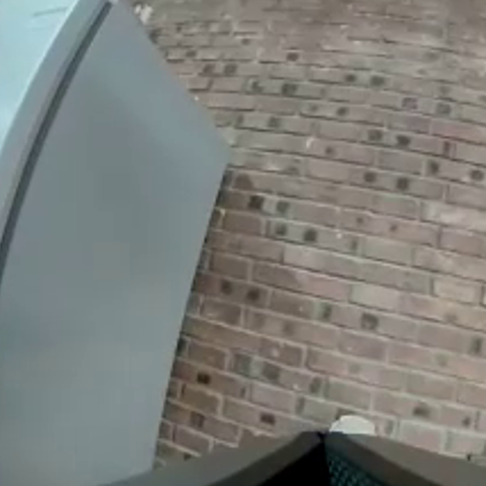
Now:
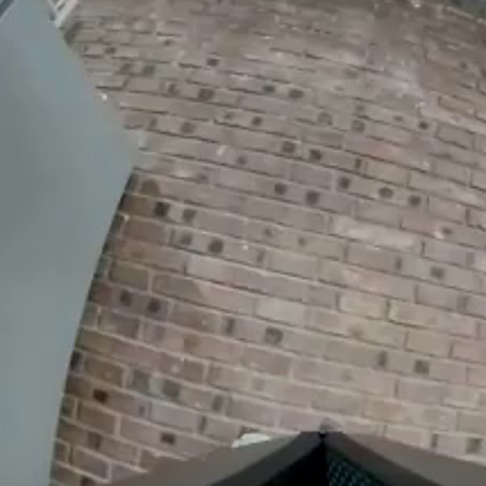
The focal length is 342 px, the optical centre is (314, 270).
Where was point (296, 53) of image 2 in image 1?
[373, 39]
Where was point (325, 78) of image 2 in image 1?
[406, 62]
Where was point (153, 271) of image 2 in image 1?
[251, 261]
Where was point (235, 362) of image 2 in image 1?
[332, 346]
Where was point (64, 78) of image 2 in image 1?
[162, 85]
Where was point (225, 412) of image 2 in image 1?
[323, 394]
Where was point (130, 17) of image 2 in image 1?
[205, 19]
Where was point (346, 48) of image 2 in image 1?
[423, 30]
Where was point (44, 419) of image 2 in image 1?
[152, 400]
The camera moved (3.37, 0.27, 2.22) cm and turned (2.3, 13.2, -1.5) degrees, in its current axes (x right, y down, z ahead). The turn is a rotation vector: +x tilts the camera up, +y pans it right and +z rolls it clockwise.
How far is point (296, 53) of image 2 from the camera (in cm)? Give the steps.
Same point in image 1: (373, 39)
Lens distortion: too large to triangulate
Depth ~ 89.9 cm
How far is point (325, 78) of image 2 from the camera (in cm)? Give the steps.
Same point in image 1: (406, 62)
Lens distortion: too large to triangulate
Depth ~ 89.1 cm
